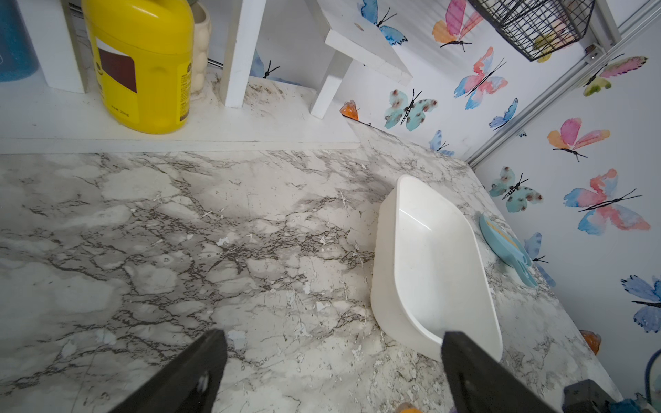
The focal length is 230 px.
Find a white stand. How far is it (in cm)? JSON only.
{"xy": [235, 91], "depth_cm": 30.8}
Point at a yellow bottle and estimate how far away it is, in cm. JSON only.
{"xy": [138, 32], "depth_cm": 17.2}
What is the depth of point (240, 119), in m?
0.320
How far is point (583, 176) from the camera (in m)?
0.588
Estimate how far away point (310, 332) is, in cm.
23.2
